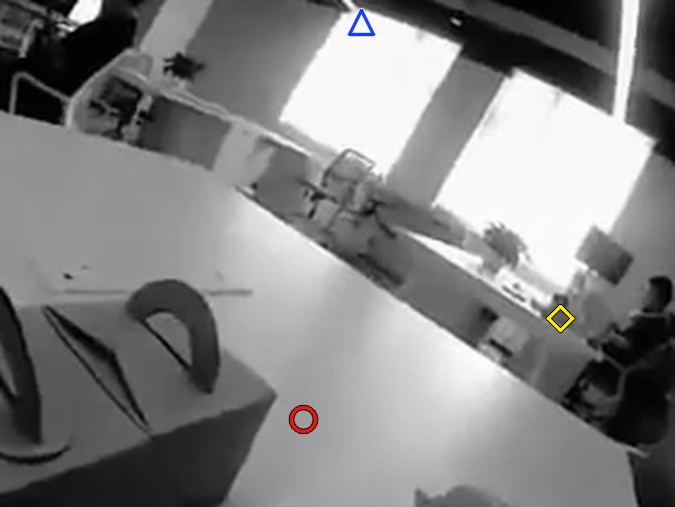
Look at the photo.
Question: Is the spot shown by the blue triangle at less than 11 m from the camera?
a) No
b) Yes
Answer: b)

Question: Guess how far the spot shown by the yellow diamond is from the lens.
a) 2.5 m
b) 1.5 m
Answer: a)

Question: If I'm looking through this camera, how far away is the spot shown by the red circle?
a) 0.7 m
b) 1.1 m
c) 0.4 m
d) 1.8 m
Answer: c)

